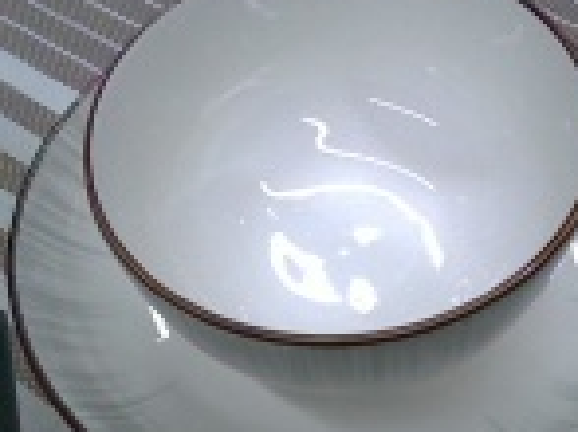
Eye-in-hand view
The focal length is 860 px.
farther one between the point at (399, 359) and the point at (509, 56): the point at (509, 56)
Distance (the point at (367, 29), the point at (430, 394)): 0.096 metres
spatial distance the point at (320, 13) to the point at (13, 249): 0.102 metres
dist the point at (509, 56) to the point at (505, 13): 0.012 metres
